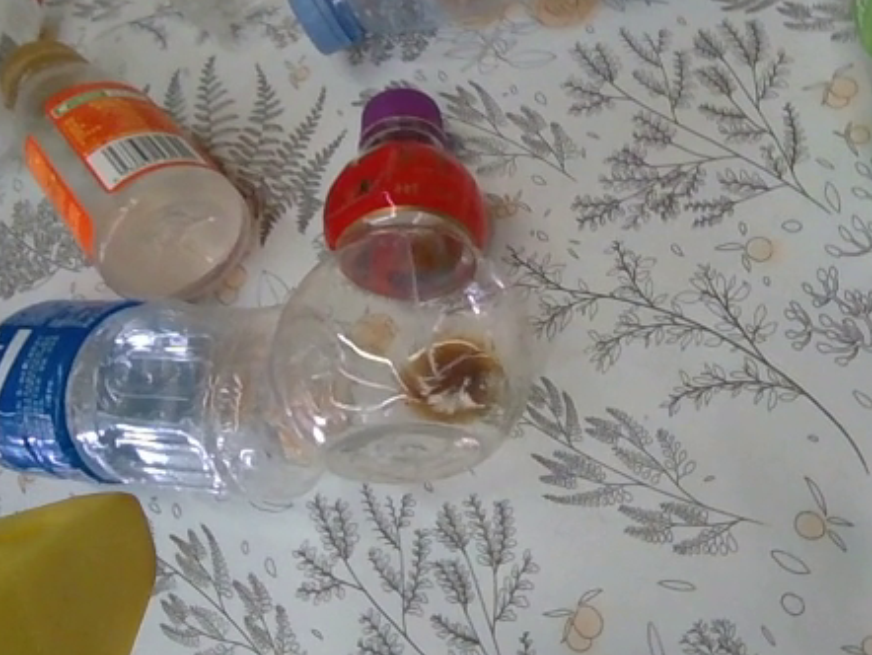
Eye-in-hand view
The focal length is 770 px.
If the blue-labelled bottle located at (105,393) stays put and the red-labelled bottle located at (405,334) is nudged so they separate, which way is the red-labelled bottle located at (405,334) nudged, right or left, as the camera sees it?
right
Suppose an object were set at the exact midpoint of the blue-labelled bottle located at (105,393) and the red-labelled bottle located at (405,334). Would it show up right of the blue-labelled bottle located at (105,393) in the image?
yes
